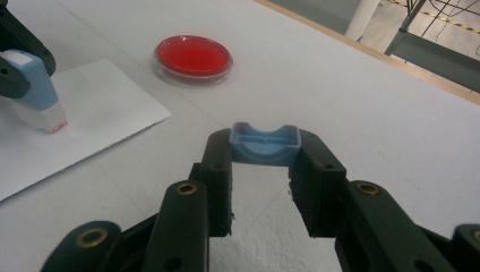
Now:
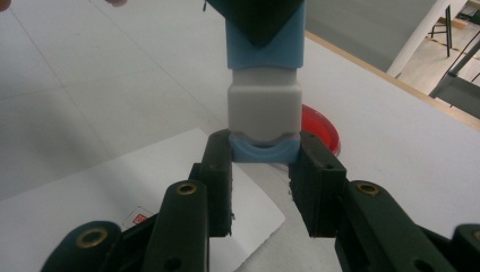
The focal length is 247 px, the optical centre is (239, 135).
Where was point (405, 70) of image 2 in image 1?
[368, 33]
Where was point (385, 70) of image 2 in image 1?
[343, 33]
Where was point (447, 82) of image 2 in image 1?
[399, 38]
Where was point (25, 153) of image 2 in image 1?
out of view
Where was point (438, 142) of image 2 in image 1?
[334, 66]
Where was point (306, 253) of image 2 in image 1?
[184, 136]
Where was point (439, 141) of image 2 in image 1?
[335, 65]
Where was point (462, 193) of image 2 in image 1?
[339, 98]
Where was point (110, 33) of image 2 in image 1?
out of view
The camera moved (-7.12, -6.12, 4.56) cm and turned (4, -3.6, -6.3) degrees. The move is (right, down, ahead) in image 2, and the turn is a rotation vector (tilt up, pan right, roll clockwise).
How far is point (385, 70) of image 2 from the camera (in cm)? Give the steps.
Same point in image 1: (343, 33)
Lens distortion: small
Without the rotation = (343, 33) rotated by (-4, 3.6, 6.3) degrees = (369, 63)
Parallax in x = 369 - 385 = -16 px
Pixels from centre = 369 - 239 = 130 px
Depth = (focal length * move right - pixels from centre * move ahead) / parallax = (247 * (-7.12) - 130 * 4.56) / (-16) = (-1758.64 - 592.8) / (-16) = -2351.44 / (-16) = 147.0 cm
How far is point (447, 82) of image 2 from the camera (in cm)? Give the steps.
Same point in image 1: (399, 38)
Lens distortion: small
Without the rotation = (399, 38) rotated by (-4, 3.6, 6.3) degrees = (427, 73)
Parallax in x = 427 - 447 = -20 px
Pixels from centre = 427 - 239 = 188 px
Depth = (focal length * move right - pixels from centre * move ahead) / parallax = (247 * (-7.12) - 188 * 4.56) / (-20) = (-1758.64 - 857.28) / (-20) = -2615.92 / (-20) = 130.8 cm
